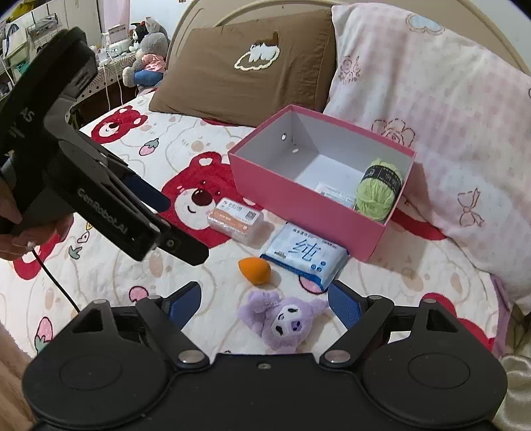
In this photo, of the purple plush and the brown pillow, the one closer to the camera is the purple plush.
The segment joining the brown pillow near (x=236, y=74) and the green yarn ball near (x=375, y=198) has a length of 19 inches.
The camera sees the pink box at a depth of 22 inches.
